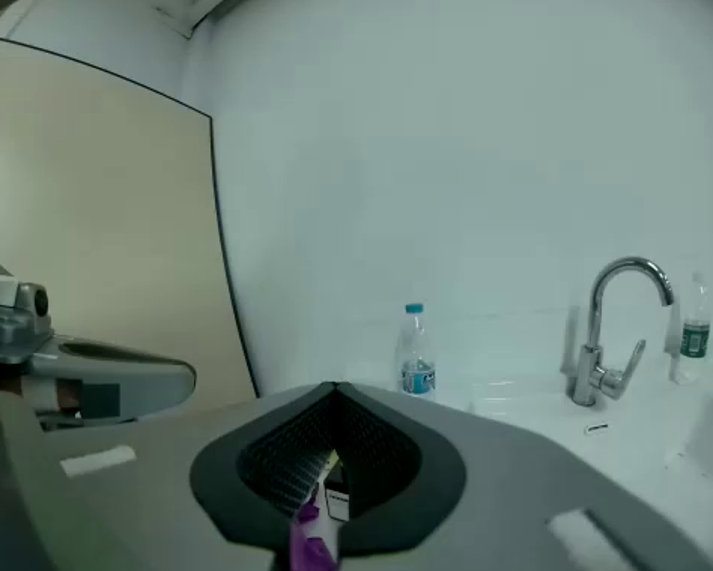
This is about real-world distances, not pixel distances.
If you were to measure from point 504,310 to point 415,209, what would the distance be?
27.2 cm

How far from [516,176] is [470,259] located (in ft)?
0.645

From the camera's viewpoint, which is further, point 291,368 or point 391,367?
point 291,368

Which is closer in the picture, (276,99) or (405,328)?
(405,328)

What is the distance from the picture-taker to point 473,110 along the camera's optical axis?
39.1 cm

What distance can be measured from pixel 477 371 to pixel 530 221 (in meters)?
0.318

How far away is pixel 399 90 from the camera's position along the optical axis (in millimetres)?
444

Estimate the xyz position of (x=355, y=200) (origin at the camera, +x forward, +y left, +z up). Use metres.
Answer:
(0.504, 0.001, 0.196)

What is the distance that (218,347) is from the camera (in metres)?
0.555

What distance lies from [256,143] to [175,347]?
642mm

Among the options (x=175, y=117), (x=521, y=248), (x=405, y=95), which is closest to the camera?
(x=521, y=248)

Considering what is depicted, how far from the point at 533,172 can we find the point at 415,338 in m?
0.408

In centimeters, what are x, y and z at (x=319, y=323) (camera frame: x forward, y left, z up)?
(55.1, 9.0, -9.5)

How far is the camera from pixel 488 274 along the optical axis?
41.7 cm

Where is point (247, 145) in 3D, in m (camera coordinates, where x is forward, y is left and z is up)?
(0.624, 0.355, 0.463)

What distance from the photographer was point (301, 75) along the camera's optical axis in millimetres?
543

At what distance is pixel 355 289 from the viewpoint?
1.695ft

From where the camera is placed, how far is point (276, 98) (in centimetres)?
58.0

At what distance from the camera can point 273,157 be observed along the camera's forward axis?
23.09 inches

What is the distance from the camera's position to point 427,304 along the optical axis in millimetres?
463

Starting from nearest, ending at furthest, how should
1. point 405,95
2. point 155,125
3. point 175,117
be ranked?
1. point 405,95
2. point 155,125
3. point 175,117

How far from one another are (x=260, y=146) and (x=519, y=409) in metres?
0.934

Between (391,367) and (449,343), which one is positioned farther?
(391,367)
